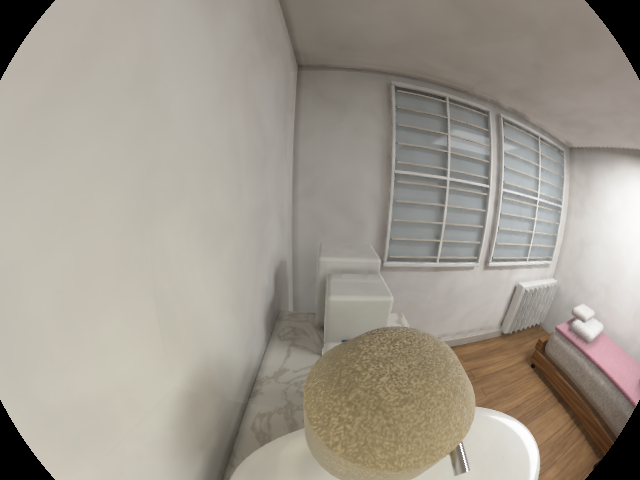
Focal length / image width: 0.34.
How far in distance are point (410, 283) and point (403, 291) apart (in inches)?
3.95

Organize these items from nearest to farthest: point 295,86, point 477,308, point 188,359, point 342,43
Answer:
1. point 188,359
2. point 342,43
3. point 295,86
4. point 477,308

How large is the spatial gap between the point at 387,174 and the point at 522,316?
8.252ft

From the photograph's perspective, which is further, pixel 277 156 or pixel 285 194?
pixel 285 194

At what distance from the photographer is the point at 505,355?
160.8 centimetres

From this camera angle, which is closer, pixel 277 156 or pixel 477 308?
pixel 277 156

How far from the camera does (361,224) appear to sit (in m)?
1.729

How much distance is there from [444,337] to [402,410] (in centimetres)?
242.8

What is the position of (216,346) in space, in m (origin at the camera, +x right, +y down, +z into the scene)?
(-0.274, 0.282, 0.477)

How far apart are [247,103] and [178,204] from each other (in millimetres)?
468

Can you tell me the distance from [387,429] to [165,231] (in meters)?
0.439

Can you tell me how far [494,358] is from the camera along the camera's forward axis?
1622 millimetres

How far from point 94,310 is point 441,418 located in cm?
44.6

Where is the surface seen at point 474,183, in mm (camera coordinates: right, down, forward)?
(1381, -505, 1536)

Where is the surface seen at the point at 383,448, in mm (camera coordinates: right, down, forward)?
(75, 247, 162)

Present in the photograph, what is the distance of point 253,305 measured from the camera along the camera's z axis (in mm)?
806

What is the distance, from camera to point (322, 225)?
1741 mm

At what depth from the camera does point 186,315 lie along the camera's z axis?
1.187 ft

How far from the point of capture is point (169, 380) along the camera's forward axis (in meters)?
0.269

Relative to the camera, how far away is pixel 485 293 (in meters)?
1.872

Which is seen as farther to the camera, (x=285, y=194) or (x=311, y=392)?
(x=285, y=194)

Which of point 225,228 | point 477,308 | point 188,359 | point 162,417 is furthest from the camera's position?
point 477,308

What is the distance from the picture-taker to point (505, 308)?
6.323ft
